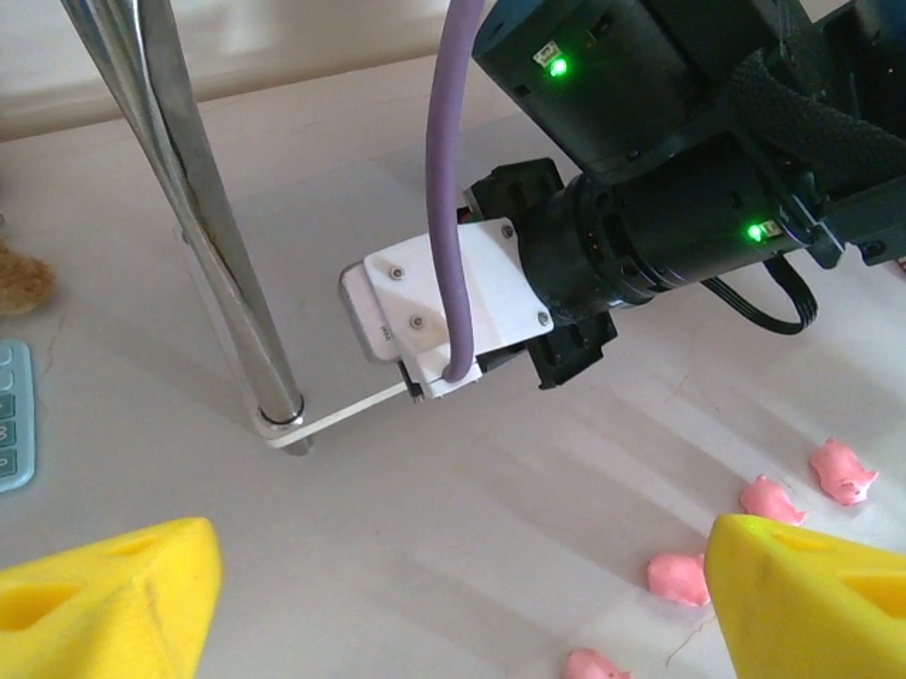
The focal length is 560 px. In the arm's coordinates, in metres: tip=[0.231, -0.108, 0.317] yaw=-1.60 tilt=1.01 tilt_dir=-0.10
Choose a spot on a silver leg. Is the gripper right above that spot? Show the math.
Silver leg: at (130, 36)
Spot straight below the gripper: (410, 648)
Gap right in the picture ≈ -0.082 m
Gap up in the picture ≈ 0.116 m
Picture right, in the arm's axes = (cos(yaw), sin(yaw)) = (cos(-1.60), sin(-1.60)) = (-0.029, -1.000)
Picture up, in the arm's axes = (-sin(yaw), cos(yaw)) = (1.000, -0.029)
Move = gap right × picture right + gap up × picture up = -0.082 × (-0.029, -1.000) + 0.116 × (1.000, -0.029) = (0.118, 0.079) m
Target = tip + move = (0.231, -0.108) + (0.118, 0.079) = (0.349, -0.029) m
Distance to move = √(0.118² + 0.079²) = 0.142 m
Lined up (within 0.02 m)? 0.142 ≥ 0.02, so no
